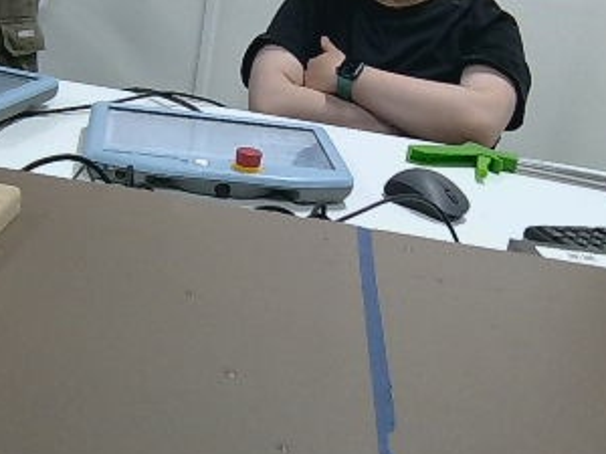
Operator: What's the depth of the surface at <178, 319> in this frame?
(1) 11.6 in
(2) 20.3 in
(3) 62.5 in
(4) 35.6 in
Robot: (2)
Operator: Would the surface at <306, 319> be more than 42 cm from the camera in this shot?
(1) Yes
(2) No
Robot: (1)
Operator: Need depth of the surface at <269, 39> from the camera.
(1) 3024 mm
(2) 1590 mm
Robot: (2)
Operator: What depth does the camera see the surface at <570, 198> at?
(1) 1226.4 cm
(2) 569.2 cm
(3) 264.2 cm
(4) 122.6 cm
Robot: (4)
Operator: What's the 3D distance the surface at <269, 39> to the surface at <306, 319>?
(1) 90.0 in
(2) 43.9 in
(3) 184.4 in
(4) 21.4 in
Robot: (2)
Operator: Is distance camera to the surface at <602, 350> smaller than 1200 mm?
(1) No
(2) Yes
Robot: (2)
